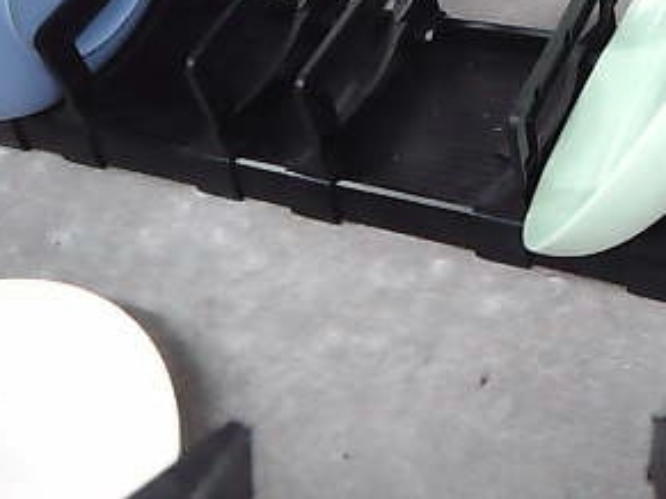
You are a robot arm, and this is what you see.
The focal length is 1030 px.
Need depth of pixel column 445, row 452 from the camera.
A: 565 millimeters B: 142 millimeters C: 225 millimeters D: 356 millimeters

D

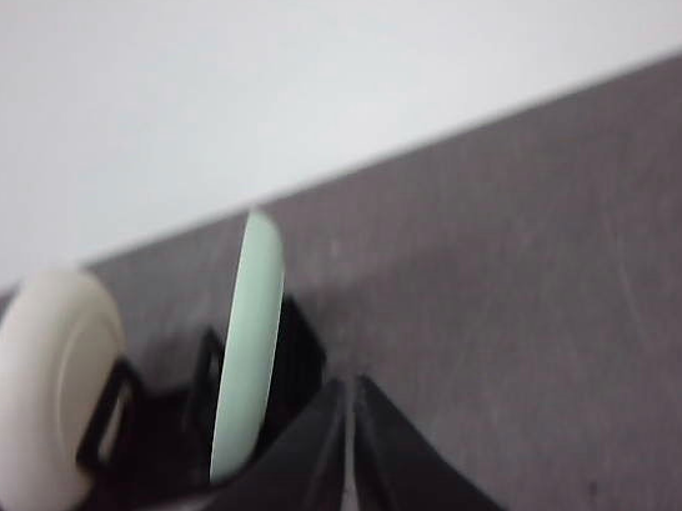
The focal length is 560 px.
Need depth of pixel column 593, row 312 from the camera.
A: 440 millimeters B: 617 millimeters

A

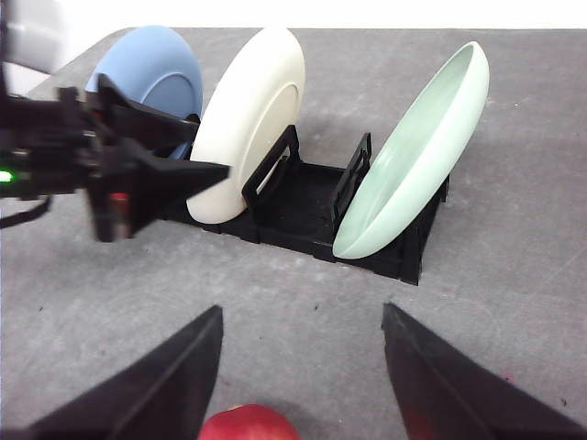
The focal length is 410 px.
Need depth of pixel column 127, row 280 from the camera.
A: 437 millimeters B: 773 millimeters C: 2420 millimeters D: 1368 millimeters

A

